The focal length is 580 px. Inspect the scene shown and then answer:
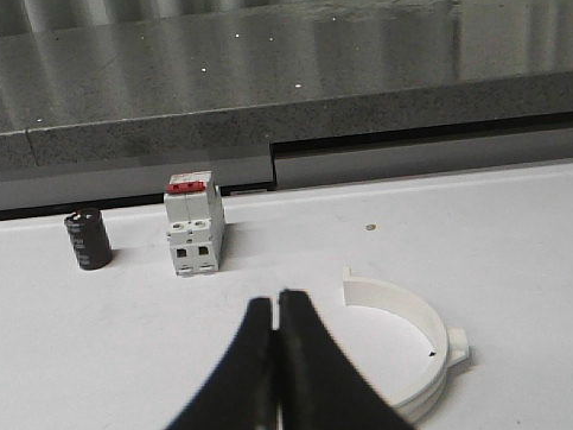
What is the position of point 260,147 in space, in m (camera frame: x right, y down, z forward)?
(-0.026, -0.067, 0.583)

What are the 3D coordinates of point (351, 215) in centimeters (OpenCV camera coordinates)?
(6.0, 0.0, 53.9)

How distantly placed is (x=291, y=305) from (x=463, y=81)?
47.8 centimetres

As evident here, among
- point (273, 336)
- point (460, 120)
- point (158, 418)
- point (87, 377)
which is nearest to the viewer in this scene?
point (273, 336)

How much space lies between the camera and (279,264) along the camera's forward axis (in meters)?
0.483

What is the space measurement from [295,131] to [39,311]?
0.273m

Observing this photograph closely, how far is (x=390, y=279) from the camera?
44.9 centimetres

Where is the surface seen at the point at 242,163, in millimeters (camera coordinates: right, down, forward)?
(-45, -53, 592)

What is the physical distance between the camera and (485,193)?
1.797ft

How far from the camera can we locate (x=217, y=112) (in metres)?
0.547

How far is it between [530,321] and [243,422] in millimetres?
361

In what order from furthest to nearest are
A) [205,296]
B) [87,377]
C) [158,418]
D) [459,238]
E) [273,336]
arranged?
[459,238] > [205,296] > [87,377] > [158,418] > [273,336]

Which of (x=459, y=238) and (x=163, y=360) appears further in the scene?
(x=459, y=238)

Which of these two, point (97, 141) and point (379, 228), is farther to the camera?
point (97, 141)

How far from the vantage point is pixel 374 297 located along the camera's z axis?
417mm

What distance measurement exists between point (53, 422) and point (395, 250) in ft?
0.911

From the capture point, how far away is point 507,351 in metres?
0.371

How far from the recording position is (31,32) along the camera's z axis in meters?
1.092

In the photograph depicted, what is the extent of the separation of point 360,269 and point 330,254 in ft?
0.105

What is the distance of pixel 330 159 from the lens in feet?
1.941

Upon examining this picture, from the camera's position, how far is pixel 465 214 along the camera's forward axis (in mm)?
518

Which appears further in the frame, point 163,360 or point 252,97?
point 252,97

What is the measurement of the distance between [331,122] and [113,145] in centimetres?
21.2
